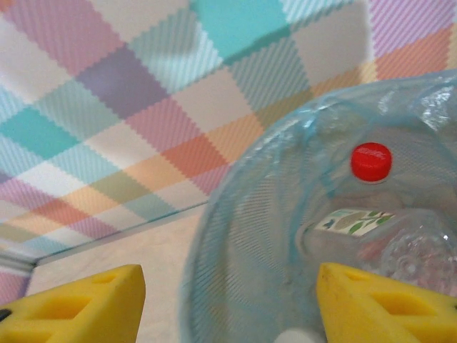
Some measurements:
With the gripper at the image centre, which of its sides is less likely to bump the red-capped bottle at [371, 163], right or left?
A: right
B: left
B
If this photo were flipped vertically, would the red-capped bottle at [371, 163] appear on the right or left side of the gripper?
A: left
B: right
B
